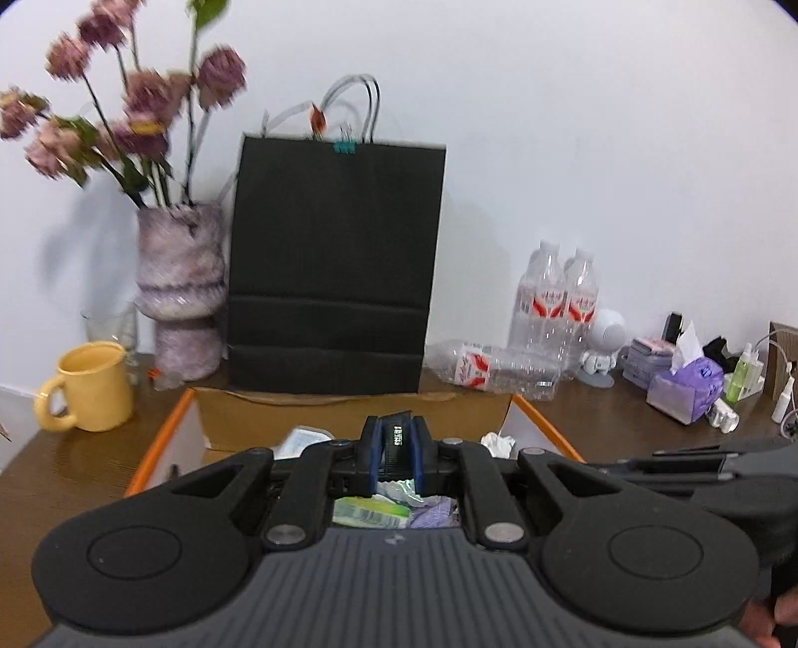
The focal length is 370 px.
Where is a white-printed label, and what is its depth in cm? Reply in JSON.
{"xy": [472, 372], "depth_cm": 52.1}
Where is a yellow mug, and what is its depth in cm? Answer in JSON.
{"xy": [93, 381], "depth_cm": 30.2}
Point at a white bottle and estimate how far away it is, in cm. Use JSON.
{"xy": [580, 275], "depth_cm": 55.3}
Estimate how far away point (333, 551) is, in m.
0.054
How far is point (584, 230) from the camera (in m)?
0.569
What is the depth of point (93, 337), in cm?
37.1
